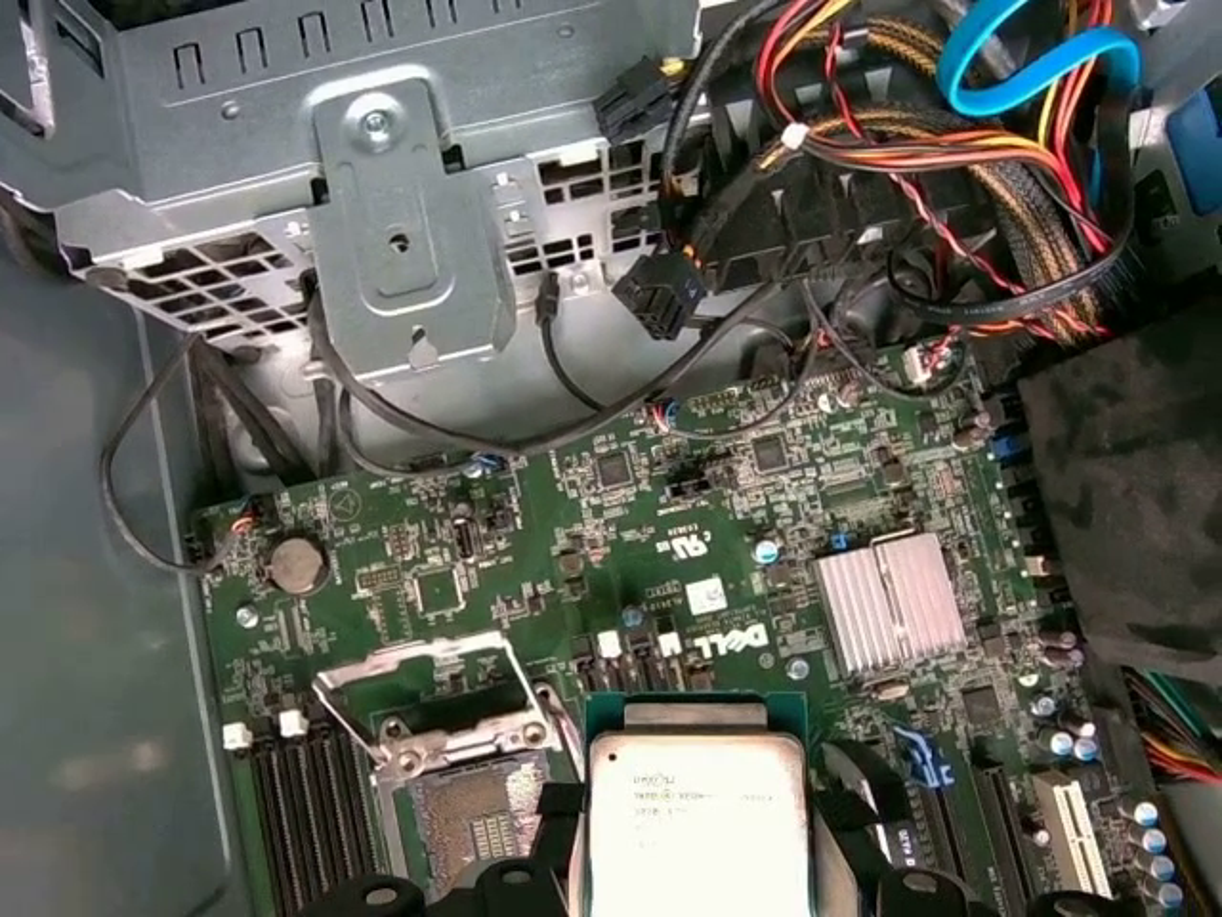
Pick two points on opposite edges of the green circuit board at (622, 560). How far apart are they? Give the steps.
Actual span ≈ 28.4 cm
Edges: (294, 487), (1040, 654)
Apparent span = √((1040 - 294)² + (654 - 487)²) = 764 px
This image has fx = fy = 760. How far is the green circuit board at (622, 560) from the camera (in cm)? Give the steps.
Distance from the camera = focal length · actual span / apparent span = 760 · 28.4 / 764 = 28.3 cm
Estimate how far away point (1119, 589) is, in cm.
22.4
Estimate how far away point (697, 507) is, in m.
0.28
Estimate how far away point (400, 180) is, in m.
0.21
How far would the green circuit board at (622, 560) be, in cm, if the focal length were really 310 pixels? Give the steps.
Distance from the camera = focal length · actual span / apparent span = 310 · 28.4 / 764 = 11.5 cm
